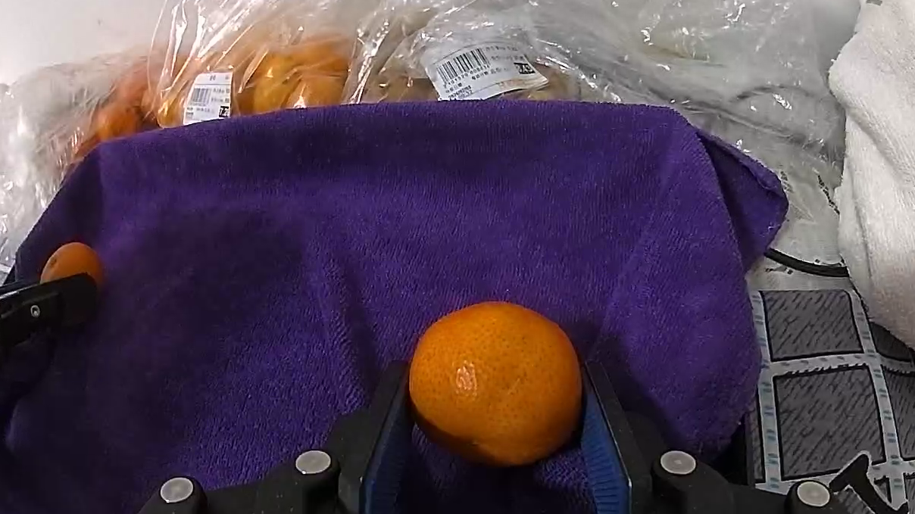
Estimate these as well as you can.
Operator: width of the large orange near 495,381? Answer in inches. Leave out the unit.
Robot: 1.6
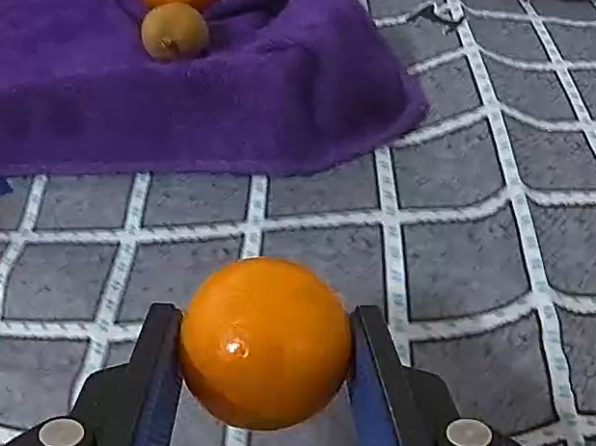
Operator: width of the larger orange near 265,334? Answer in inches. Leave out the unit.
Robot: 1.3
